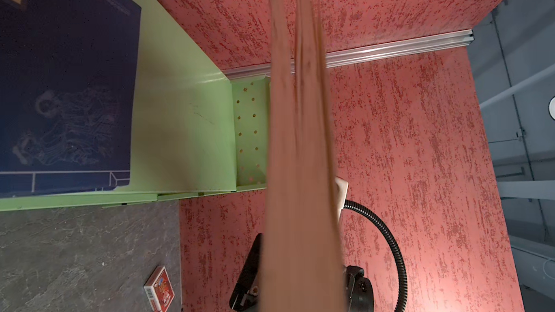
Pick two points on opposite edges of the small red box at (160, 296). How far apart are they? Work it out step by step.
True size: about 9.6 cm
Endpoints: (152, 273), (166, 311)
Size in the image = sqrt((166 - 152)^2 + (311 - 273)^2) = 40 px
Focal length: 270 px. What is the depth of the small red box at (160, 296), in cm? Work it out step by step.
Depth = focal length * true size / size in the image = 270 * 9.6 / 40 = 64.8 cm
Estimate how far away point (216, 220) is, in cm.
85.9
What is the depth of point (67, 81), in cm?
15.8
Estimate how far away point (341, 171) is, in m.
0.84
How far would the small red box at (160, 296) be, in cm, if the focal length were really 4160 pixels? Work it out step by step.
Depth = focal length * true size / size in the image = 4160 * 9.6 / 40 = 998.4 cm
